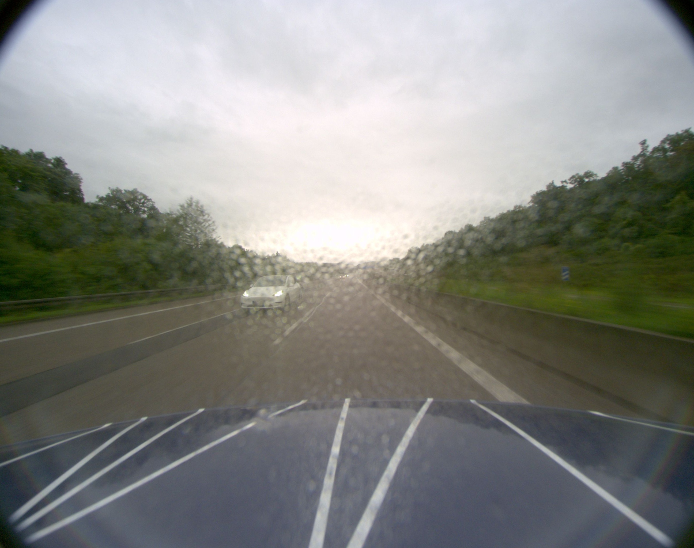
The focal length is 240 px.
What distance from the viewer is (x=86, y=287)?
49.2ft

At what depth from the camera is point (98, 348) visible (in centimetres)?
605

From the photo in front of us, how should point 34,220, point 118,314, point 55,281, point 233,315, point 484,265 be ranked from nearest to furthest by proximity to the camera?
point 233,315
point 118,314
point 55,281
point 34,220
point 484,265

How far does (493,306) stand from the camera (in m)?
5.94

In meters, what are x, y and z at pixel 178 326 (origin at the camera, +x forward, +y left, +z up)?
(8.51, 5.94, -1.75)

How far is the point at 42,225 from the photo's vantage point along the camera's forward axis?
23399 mm

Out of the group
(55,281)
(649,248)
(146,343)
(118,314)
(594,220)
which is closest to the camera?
(146,343)

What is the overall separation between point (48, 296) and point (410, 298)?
19450 mm

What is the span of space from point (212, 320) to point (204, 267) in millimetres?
20072

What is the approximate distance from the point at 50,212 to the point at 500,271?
198 feet

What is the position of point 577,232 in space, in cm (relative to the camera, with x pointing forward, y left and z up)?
(3898, -3660, 700)

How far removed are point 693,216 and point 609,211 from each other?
11.0m

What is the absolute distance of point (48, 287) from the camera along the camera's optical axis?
515 inches

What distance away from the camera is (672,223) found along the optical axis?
28.5 metres

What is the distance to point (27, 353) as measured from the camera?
5.80 metres

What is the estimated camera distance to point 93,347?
6.19 m

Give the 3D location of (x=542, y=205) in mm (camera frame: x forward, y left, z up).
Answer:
(53089, -42224, 15612)

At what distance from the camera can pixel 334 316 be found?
9.60 m

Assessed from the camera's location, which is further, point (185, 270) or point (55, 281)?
point (185, 270)

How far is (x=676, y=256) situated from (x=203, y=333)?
3858 centimetres

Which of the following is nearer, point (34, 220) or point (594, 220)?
point (34, 220)

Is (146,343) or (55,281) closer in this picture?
(146,343)

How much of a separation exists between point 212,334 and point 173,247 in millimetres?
19555
